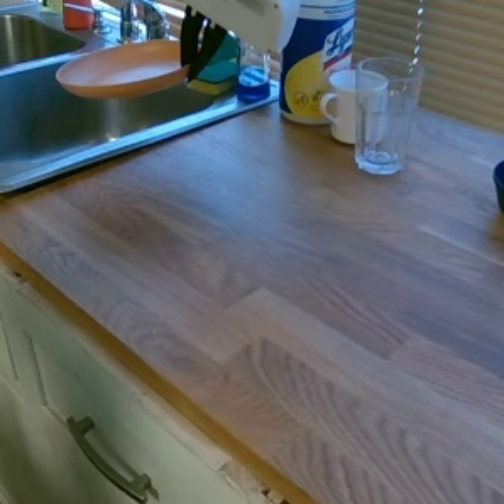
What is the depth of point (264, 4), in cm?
71.7
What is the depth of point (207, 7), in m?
0.751
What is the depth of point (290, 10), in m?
0.707
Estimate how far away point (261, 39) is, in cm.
73.8
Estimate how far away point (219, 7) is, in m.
0.744
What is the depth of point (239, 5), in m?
0.730
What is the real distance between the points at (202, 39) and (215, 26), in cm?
2.8
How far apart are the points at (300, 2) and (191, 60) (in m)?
0.163
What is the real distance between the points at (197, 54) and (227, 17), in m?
0.074
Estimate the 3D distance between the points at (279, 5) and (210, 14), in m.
0.096
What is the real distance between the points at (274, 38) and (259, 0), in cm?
4.2
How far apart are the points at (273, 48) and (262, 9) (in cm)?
4.2
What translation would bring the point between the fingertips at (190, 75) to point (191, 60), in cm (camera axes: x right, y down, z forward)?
0.4, -1.4, -2.1
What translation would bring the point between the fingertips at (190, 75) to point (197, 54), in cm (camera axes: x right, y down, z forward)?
1.2, -1.7, -3.4
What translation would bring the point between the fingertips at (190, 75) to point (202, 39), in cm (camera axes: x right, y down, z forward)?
2.0, -3.1, -4.9
